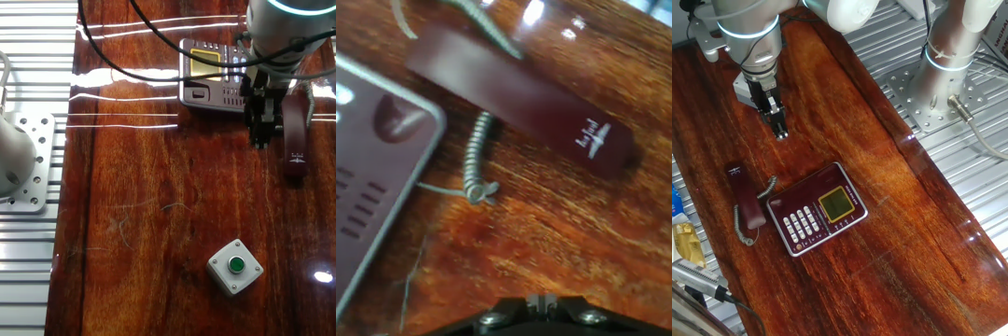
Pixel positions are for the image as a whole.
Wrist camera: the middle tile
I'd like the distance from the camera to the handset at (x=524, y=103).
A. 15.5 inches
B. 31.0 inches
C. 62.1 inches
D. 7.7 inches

A.

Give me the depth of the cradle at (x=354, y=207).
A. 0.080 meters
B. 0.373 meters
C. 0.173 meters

B.

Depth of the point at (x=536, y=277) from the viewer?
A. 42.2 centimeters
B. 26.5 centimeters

A.

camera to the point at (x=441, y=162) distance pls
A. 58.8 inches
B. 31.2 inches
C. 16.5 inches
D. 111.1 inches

C.

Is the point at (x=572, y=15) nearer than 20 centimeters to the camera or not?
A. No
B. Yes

A.

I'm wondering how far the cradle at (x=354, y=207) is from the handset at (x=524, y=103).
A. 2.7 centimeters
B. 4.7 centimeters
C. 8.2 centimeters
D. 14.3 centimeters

D.

